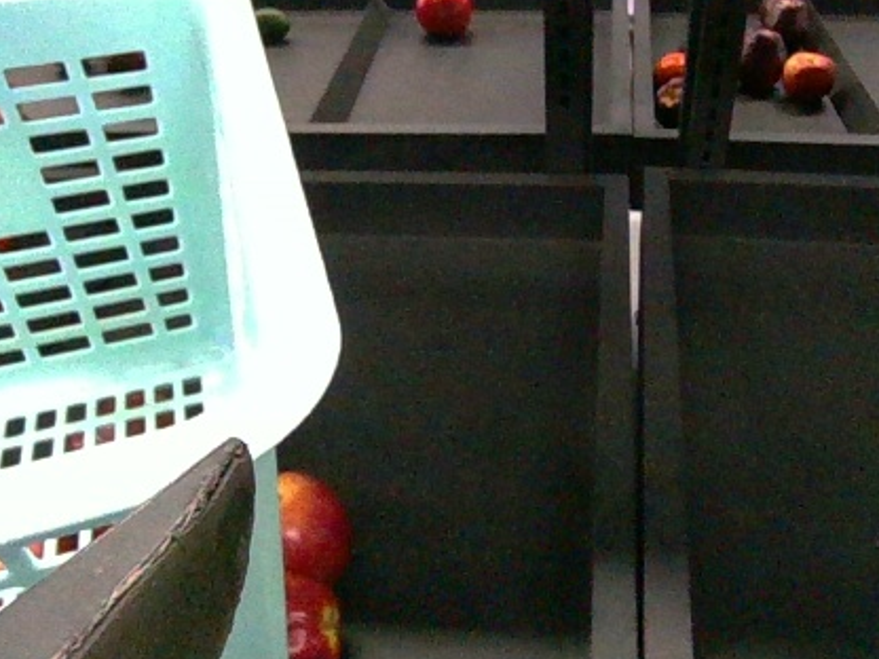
**Question:** Is the basket at x=256, y=193 still farther away than 30 cm along the line the tool tip is pointing?
**Answer:** nope

**Question:** gripper to the basket at x=256, y=193: go left or go right?
**Answer:** Left for the basket at x=256, y=193.

